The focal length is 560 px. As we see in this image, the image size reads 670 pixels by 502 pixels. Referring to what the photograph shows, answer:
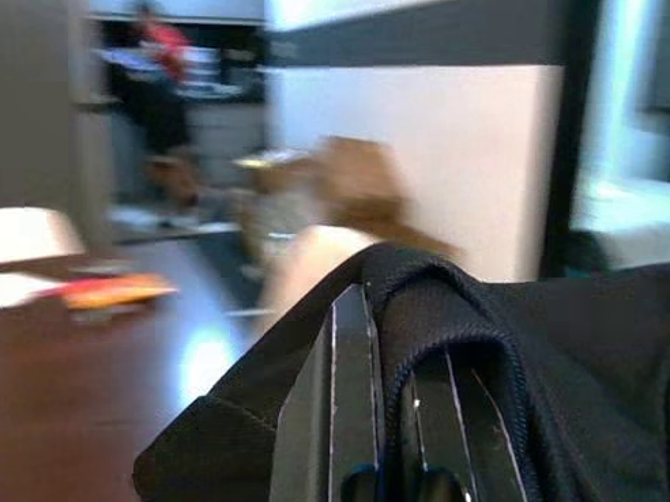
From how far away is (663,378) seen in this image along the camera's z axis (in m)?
0.13

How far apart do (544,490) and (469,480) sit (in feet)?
0.09

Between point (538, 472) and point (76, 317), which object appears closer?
point (538, 472)

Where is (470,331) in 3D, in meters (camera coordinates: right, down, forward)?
(0.020, 0.012, 0.082)

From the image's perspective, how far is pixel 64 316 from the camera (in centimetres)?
85.7

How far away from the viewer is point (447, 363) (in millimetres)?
80

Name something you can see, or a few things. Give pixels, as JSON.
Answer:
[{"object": "black shirt", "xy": [548, 397]}]

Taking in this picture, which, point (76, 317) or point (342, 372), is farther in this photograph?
point (76, 317)

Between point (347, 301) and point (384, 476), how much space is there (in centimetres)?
3.4

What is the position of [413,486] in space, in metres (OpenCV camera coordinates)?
(0.009, 0.028, 0.068)

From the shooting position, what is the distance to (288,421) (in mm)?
77

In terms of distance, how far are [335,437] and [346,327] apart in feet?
0.07

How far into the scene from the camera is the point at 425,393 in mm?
75

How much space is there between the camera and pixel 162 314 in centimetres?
87.5

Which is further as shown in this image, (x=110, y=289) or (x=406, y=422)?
(x=110, y=289)

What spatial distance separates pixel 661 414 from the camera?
0.412 ft

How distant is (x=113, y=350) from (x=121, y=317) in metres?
0.08

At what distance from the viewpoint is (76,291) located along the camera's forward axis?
0.92 m
